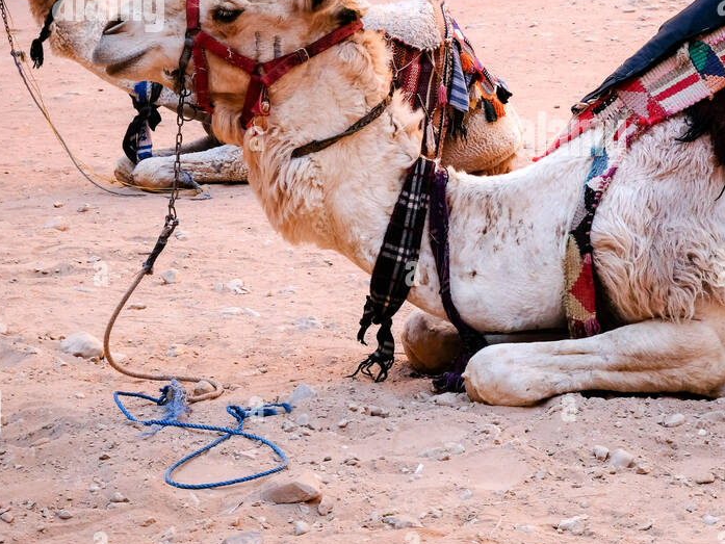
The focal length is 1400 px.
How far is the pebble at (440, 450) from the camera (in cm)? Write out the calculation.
Endpoints: (426, 457), (462, 444)
Real span ~ 10.9 cm
Apparent span = sqrt((462 - 426)**2 + (457 - 444)**2) = 38 px
Distance = focal length * real span / apparent span = 1400 * 10.9 / 38 = 401.6 cm
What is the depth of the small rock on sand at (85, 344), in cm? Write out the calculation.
Endpoints: (62, 340), (104, 350)
Real span ~ 16.4 cm
Apparent span = sqrt((104 - 62)**2 + (350 - 340)**2) = 43 px
Distance = focal length * real span / apparent span = 1400 * 16.4 / 43 = 534.0 cm
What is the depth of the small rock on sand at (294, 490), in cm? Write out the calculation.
Endpoints: (259, 493), (322, 490)
Real span ~ 16.0 cm
Apparent span = sqrt((322 - 259)**2 + (493 - 490)**2) = 63 px
Distance = focal length * real span / apparent span = 1400 * 16.0 / 63 = 355.6 cm
